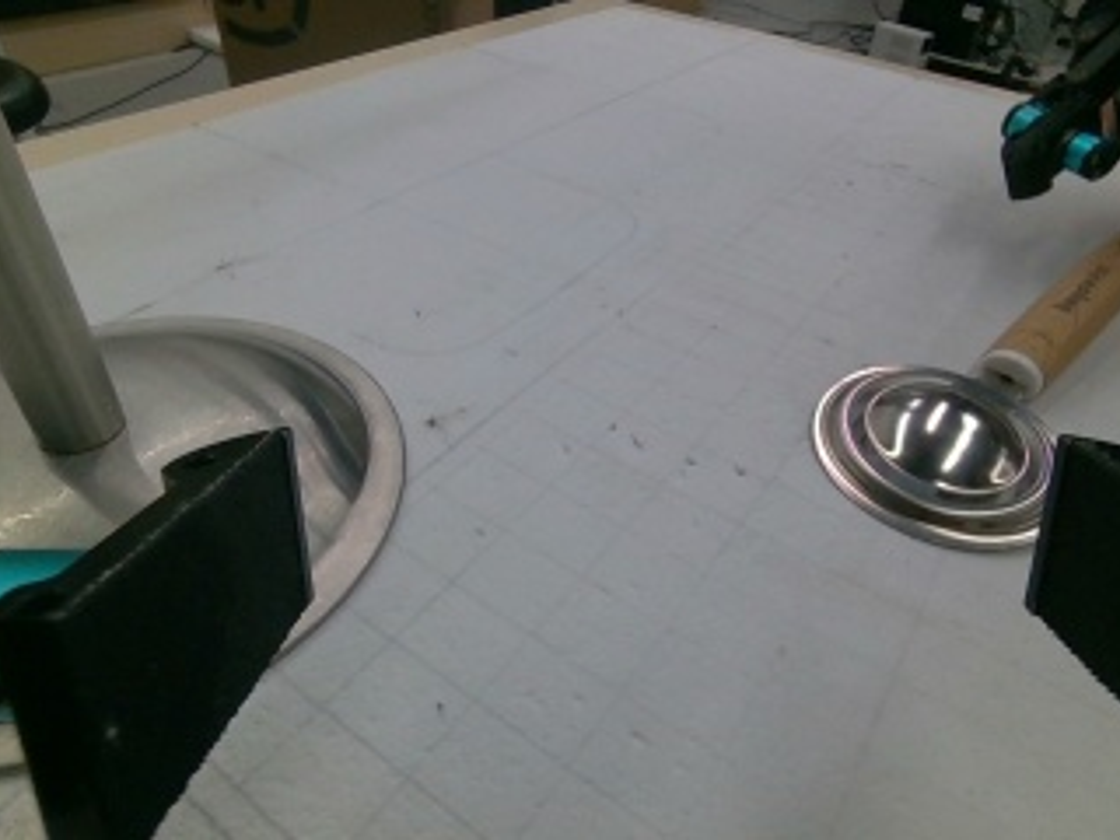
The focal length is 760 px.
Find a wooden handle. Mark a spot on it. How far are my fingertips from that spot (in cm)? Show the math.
Where the fingertips would meet: pixel (660, 463), depth: about 11.2 cm
Wooden handle: pixel (1041, 341), depth: about 24.8 cm
Ahead = object depth - fingertip depth = 24.8 - 11.2 = 13.6 cm
Right of the fingertips: about 13.9 cm
Down from the fingertips: about -3.2 cm
Distance = sqrt(ahead^2 + right^2 + down^2) = sqrt(13.6^2 + 13.9^2 + (-3.2)^2) = 19.7 cm
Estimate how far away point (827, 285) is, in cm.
30.3
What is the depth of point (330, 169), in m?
0.350
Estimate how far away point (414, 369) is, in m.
0.240
